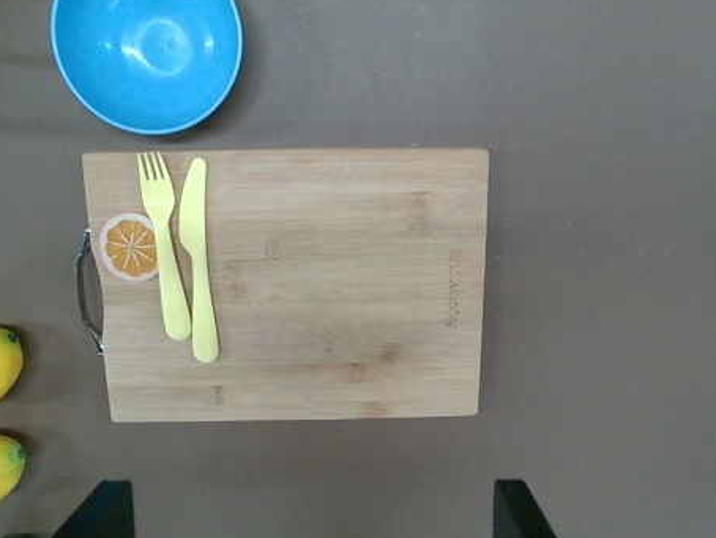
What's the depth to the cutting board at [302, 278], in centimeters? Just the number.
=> 51.5
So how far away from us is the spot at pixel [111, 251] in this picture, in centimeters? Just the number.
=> 50.0
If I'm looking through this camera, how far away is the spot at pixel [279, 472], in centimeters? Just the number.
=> 57.0
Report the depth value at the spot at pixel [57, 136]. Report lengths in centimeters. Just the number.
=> 49.1
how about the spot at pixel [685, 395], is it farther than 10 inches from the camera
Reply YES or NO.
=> YES
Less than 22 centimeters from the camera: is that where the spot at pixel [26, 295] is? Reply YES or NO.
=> NO
